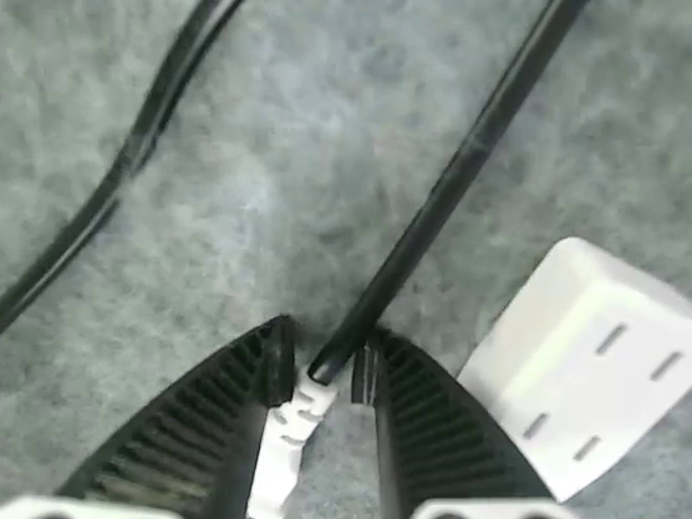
What distance separates the white slotted outlet block at (590,366) from the spot at pixel (423,159)? In metres, please. Just the number. 0.047
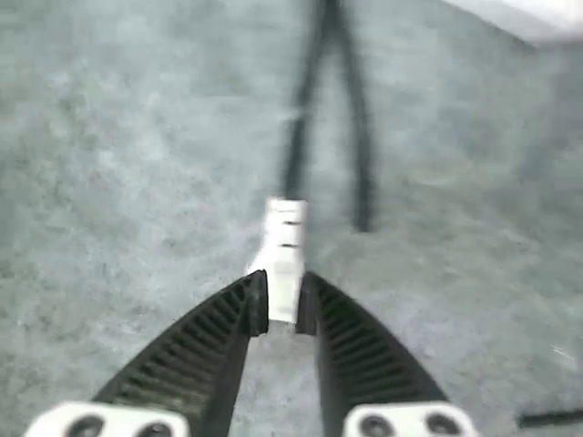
What distance separates the white plug at (285,247) from the spot at pixel (480,171)? In metres, please. Just the number. 0.066
